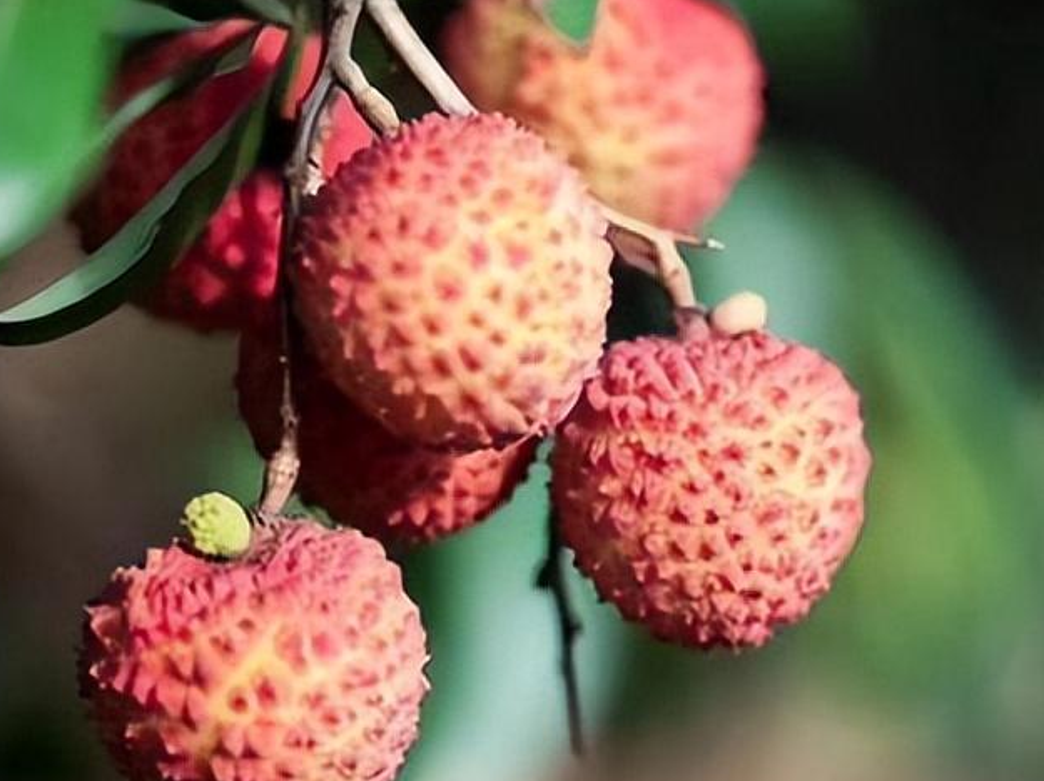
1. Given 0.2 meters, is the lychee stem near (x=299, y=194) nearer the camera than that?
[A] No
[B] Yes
[A]
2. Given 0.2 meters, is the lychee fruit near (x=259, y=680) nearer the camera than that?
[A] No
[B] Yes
[A]
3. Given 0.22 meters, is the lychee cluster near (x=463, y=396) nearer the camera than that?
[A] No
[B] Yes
[A]
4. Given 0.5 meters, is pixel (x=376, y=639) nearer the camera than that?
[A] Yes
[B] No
[A]
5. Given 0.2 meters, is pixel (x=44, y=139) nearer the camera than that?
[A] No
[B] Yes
[A]
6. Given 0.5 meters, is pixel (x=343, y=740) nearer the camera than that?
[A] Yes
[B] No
[A]
